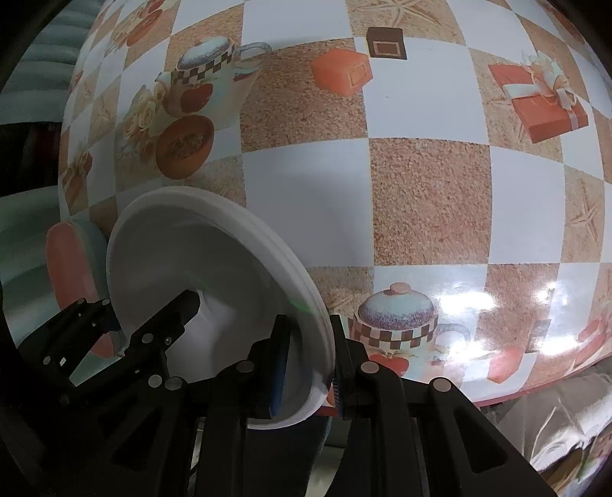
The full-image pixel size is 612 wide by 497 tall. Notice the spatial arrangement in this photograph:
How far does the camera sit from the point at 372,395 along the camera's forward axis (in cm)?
6.7

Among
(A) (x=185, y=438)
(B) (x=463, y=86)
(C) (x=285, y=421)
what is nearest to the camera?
(A) (x=185, y=438)

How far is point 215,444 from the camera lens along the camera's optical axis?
0.138ft

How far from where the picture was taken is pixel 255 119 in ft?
0.35

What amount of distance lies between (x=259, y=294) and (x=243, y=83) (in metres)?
0.12

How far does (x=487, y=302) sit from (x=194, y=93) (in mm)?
220

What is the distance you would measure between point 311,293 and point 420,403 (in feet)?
0.19

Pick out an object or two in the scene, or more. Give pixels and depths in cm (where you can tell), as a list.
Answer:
- white bowl (199, 268): 13.4 cm
- pink plate (69, 260)

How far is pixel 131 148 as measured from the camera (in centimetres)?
13.1

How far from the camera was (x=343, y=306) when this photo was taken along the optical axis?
0.422 ft

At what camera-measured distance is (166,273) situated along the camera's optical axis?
0.14 metres

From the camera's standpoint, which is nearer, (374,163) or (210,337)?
(374,163)

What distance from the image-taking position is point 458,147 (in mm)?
88

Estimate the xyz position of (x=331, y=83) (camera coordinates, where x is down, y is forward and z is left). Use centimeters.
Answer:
(-8.9, 9.3, -1.2)

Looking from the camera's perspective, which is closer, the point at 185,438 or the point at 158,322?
the point at 185,438

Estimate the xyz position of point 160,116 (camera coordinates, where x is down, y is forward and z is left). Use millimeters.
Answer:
(-101, 119, 104)

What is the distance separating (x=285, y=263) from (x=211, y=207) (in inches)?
1.40

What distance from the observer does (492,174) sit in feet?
0.28
